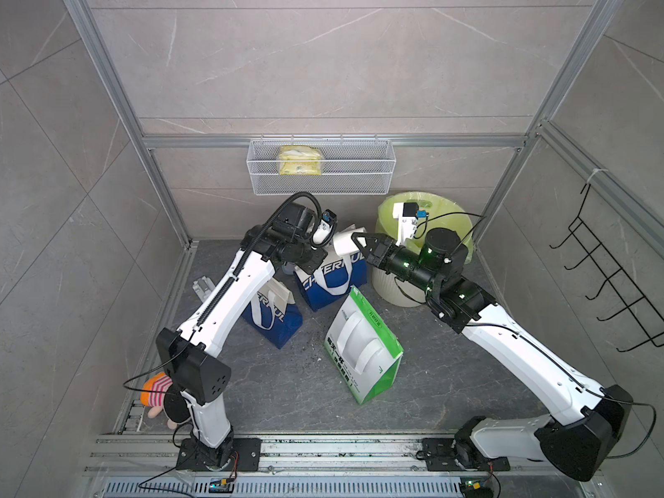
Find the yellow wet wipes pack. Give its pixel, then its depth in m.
(294, 160), 0.888 m
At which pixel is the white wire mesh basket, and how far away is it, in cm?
(346, 168), 90.6 cm
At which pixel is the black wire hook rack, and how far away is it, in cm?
(638, 307), 65.1 cm
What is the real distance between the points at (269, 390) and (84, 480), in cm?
47.1
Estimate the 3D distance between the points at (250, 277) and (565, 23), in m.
0.962
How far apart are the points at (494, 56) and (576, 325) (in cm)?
73.4
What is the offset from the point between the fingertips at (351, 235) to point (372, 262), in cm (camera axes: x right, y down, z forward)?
3.0, 5.8, -7.7
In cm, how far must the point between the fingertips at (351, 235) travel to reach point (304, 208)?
12.8
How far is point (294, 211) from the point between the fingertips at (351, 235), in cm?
14.7
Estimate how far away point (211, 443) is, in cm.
61.8
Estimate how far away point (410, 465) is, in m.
0.742
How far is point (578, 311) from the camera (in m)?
0.801
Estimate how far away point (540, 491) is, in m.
0.708
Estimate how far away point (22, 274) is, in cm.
58.1
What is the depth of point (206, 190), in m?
1.092
